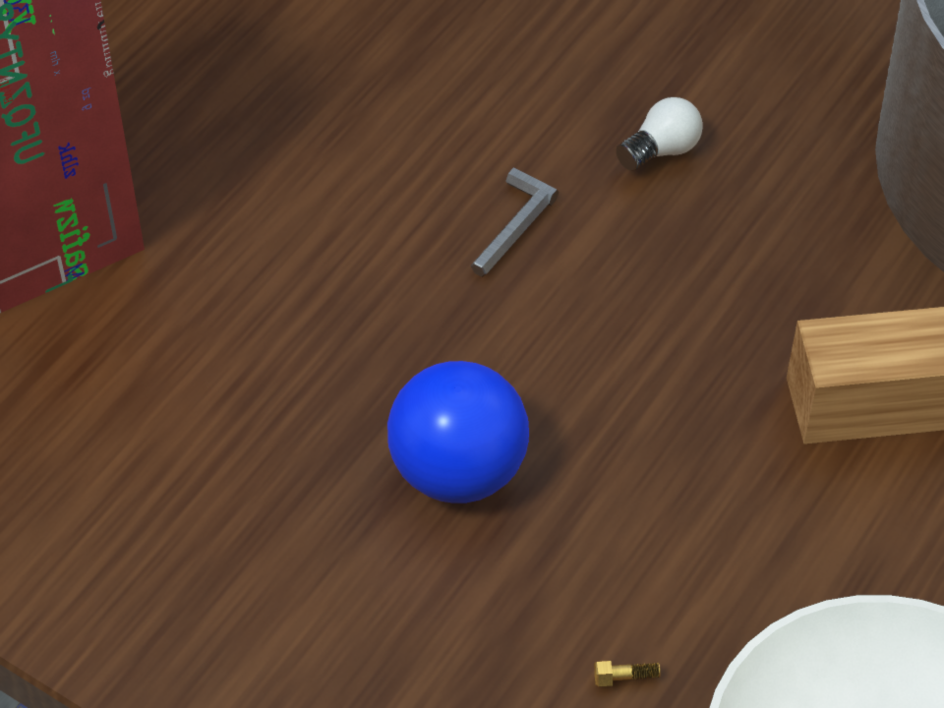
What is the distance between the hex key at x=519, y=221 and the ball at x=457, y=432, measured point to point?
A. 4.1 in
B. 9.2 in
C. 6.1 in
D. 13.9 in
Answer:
C. 6.1 in
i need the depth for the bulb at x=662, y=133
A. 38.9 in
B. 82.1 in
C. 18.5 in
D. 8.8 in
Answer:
A. 38.9 in
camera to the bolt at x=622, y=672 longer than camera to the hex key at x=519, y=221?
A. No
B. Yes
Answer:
A. No
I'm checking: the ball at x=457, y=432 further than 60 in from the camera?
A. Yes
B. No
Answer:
B. No
